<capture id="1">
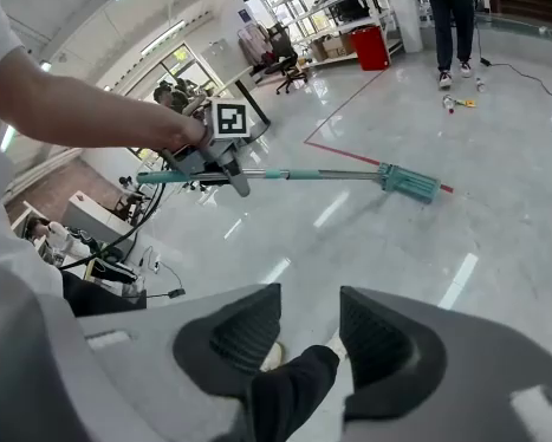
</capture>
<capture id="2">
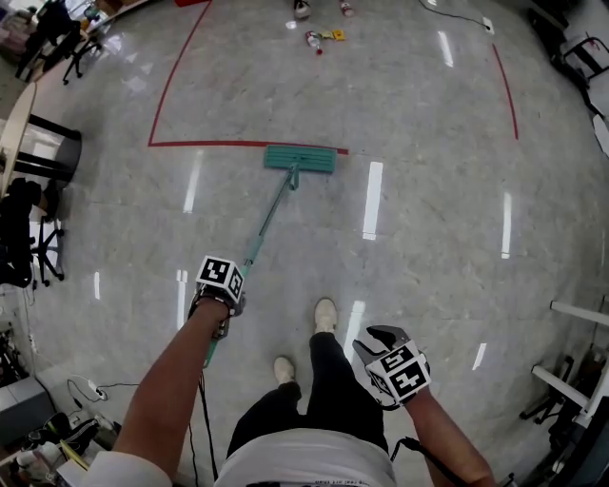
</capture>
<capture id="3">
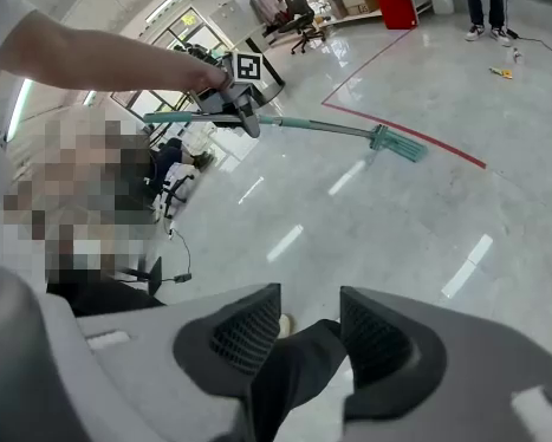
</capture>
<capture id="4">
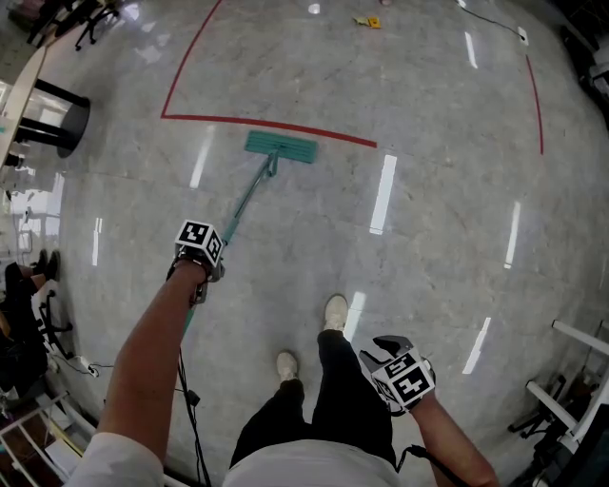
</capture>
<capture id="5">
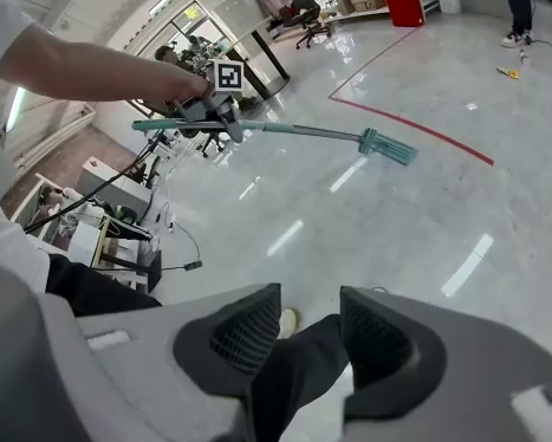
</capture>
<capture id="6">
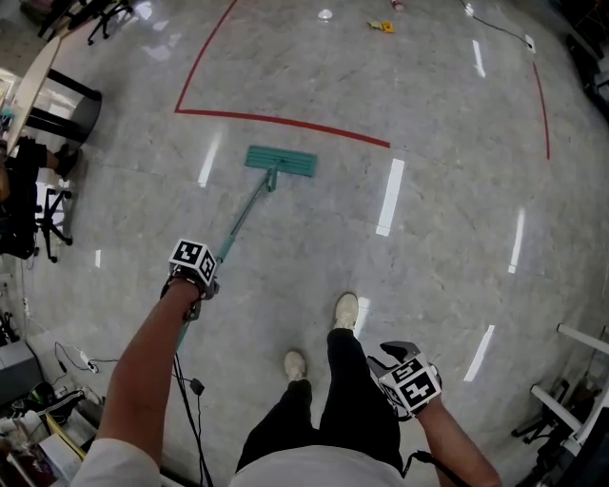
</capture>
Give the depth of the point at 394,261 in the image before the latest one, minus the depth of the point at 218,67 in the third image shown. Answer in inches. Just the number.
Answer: 11.0
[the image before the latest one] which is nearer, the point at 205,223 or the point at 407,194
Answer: point at 407,194
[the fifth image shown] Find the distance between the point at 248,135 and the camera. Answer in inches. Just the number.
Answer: 64.7
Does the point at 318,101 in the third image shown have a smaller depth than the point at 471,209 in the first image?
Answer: No
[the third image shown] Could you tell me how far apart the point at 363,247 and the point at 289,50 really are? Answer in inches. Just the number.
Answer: 138.0
